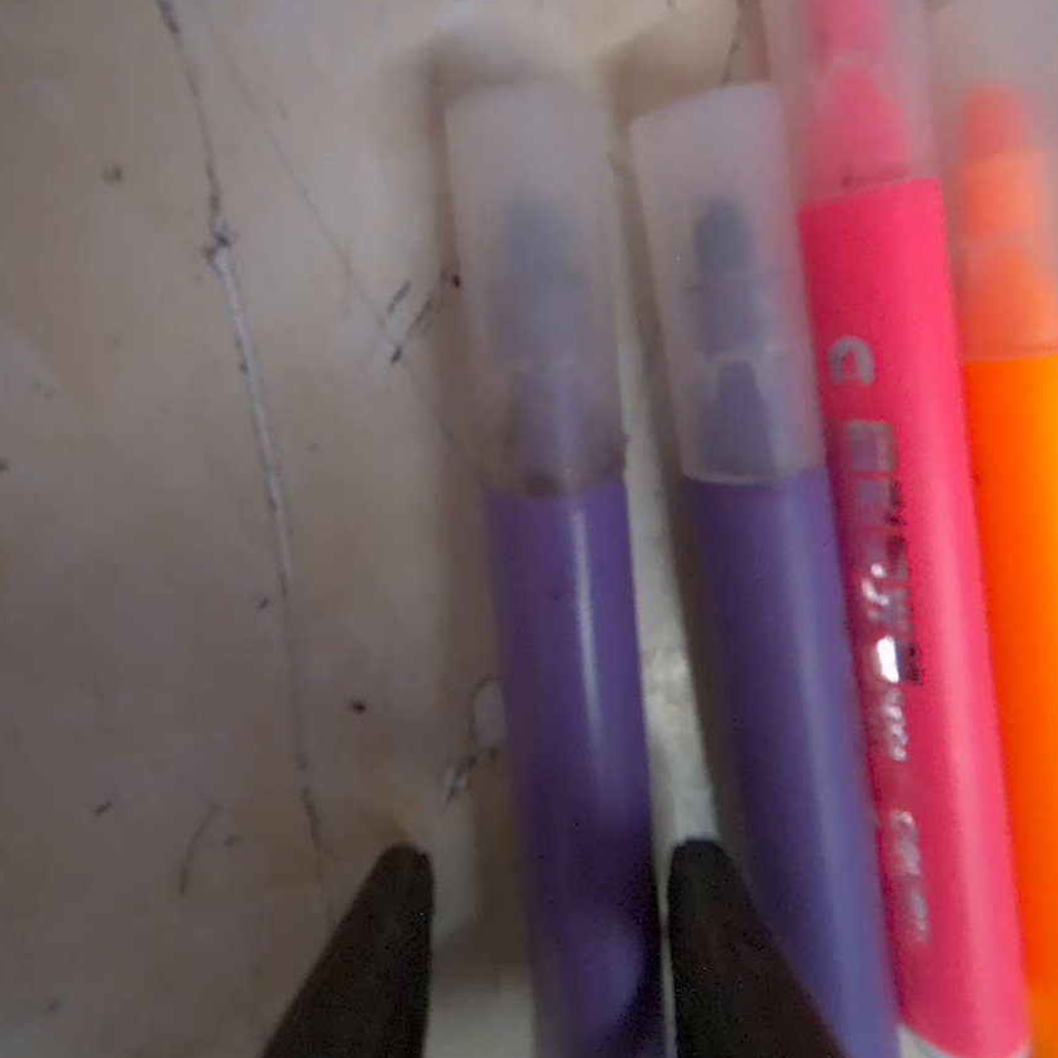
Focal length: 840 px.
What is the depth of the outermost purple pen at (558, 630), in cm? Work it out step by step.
True size ≈ 1.4 cm
Opposite edges: (495, 637), (635, 623)
Size in the image = √((635 - 495)² + (637 - 623)²) = 141 px
Distance from the camera = focal length · true size / size in the image = 840 · 1.4 / 141 = 8.3 cm
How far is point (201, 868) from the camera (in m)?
0.093
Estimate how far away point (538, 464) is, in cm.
8.4
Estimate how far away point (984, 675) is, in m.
0.092
